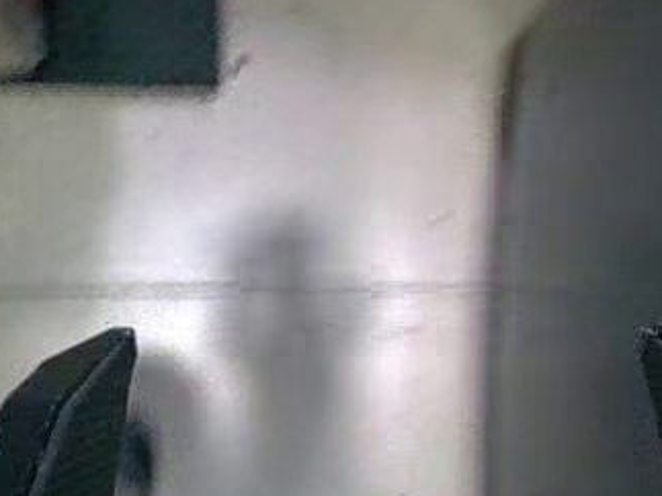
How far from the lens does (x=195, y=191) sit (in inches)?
25.54

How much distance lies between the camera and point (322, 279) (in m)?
0.66

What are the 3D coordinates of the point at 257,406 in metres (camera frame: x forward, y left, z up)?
(0.653, 0.059, -0.126)

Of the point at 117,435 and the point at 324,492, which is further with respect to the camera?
the point at 324,492

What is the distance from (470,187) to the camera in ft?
2.20

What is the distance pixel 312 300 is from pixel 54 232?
0.21 meters

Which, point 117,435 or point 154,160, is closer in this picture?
point 117,435

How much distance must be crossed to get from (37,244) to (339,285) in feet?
0.78

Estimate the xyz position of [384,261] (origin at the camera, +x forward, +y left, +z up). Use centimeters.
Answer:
(66.4, -4.2, -1.1)

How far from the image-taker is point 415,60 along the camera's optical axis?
2.179ft

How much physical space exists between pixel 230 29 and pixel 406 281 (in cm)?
24.3

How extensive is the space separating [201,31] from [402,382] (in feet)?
1.04

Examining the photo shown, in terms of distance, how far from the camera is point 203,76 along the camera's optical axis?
63.9 centimetres

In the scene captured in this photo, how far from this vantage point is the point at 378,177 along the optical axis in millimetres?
663

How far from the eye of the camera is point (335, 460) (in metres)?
0.66

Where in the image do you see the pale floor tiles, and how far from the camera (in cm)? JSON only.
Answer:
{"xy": [326, 136], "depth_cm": 65.9}

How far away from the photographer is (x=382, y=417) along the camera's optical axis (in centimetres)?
66.3
